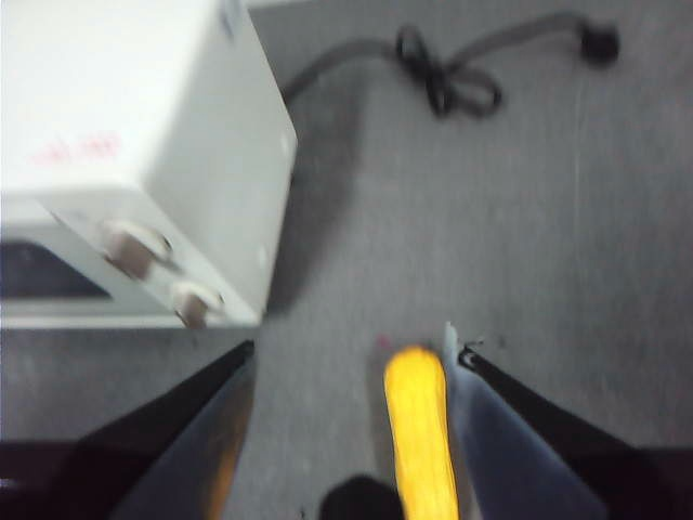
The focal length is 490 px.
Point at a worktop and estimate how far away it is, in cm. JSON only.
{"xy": [541, 249], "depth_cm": 40.5}
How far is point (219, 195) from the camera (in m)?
0.31
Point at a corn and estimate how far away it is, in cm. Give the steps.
Position in the image: (420, 429)
Endpoints: (392, 437), (448, 431)
Apparent size = sqrt((448 - 392)^2 + (437 - 431)^2) = 56 px
Actual size: about 3.6 cm
Depth = focal length * actual size / apparent size = 490 * 3.6 / 56 = 31.5 cm
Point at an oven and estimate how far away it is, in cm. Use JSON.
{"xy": [118, 141], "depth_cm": 25.1}
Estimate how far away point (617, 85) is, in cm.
48.1
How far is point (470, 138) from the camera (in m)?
0.48
